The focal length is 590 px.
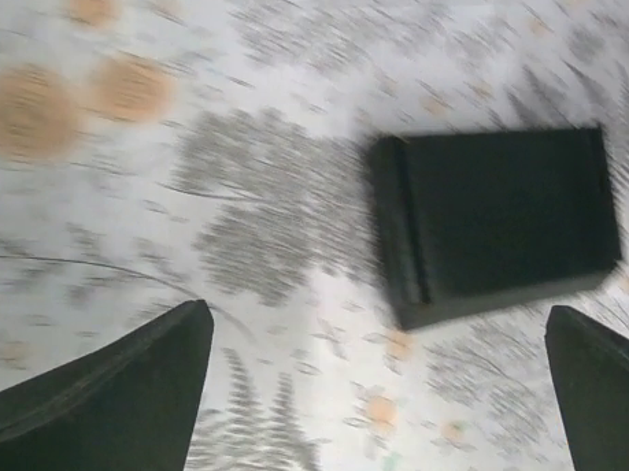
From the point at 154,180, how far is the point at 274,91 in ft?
0.226

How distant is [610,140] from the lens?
336 millimetres

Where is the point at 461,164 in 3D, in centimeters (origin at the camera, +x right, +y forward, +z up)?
(7.0, 27.4, 3.3)

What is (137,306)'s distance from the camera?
0.257m

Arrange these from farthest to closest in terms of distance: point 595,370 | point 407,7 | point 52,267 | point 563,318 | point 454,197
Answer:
point 407,7
point 454,197
point 52,267
point 563,318
point 595,370

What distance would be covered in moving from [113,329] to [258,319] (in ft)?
0.195

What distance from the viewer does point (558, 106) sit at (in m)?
0.327

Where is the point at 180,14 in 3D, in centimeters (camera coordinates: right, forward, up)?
(-5.9, 27.4, 9.9)

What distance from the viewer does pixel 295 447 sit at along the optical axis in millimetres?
268

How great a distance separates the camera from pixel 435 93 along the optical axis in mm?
306

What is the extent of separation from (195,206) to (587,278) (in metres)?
0.197

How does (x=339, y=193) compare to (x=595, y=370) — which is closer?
(x=595, y=370)

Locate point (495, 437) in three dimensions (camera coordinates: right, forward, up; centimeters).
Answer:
(9.4, 29.6, -10.5)

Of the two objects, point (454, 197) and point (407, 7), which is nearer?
point (454, 197)

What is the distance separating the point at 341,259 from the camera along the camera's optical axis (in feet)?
0.927

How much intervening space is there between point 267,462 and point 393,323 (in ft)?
0.281

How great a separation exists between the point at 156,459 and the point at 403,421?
187mm

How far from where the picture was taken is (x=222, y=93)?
0.902 feet

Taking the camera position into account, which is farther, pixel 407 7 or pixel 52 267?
pixel 407 7

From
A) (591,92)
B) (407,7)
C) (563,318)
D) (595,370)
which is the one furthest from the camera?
(591,92)

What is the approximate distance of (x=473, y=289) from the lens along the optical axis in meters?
0.269

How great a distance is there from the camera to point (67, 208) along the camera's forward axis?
25.3cm

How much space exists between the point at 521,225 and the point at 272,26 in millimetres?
153
